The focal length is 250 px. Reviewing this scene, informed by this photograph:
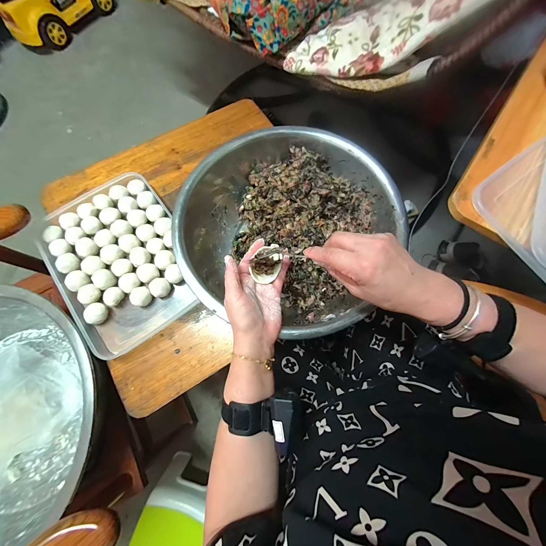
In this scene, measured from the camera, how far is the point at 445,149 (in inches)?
47.39

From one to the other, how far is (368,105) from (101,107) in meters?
1.363

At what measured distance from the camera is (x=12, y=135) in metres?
1.226

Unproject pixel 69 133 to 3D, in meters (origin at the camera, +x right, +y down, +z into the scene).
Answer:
(-1.018, -0.700, 1.237)

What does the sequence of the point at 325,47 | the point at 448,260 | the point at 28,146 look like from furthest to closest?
the point at 28,146, the point at 448,260, the point at 325,47

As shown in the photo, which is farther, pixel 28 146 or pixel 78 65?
pixel 78 65

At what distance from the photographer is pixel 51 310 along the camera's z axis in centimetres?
45.9

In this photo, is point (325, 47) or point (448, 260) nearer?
point (325, 47)

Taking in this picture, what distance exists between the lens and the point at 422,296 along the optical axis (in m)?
0.257

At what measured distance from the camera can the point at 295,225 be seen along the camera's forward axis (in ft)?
1.545

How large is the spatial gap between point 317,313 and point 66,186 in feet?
2.096

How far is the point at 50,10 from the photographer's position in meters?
1.300

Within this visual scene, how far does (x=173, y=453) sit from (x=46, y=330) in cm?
62.2

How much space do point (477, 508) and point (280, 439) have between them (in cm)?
18.2

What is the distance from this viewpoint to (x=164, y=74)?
1.361m

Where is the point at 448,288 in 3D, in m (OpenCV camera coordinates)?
(0.187, 0.016, 0.264)

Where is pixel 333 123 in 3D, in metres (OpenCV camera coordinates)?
(0.313, -0.771, 1.278)

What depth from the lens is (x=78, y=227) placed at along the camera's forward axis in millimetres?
516

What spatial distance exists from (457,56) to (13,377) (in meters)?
1.078

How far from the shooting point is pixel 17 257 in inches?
20.59

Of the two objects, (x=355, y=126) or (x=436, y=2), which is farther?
(x=355, y=126)

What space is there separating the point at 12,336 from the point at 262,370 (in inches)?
25.86

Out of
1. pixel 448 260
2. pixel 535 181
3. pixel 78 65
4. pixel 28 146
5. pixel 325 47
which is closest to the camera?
pixel 535 181
